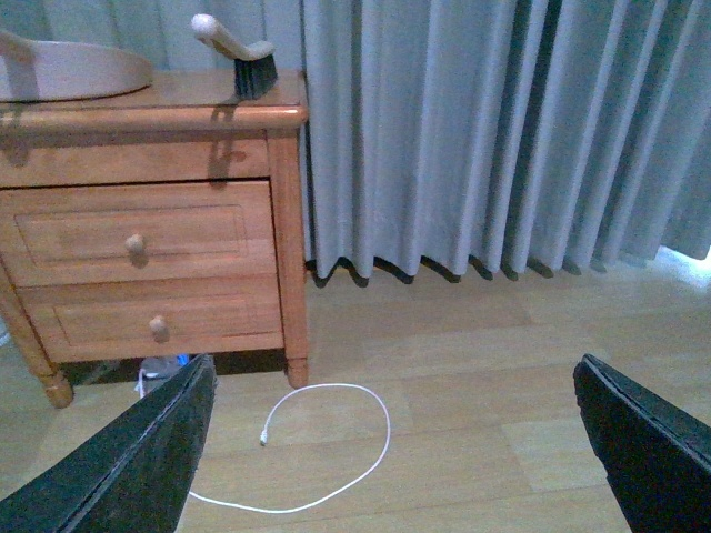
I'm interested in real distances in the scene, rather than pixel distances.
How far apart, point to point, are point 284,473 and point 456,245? 59.7 centimetres
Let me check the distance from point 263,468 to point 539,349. 59.6 centimetres
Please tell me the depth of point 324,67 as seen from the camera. 82.1 centimetres
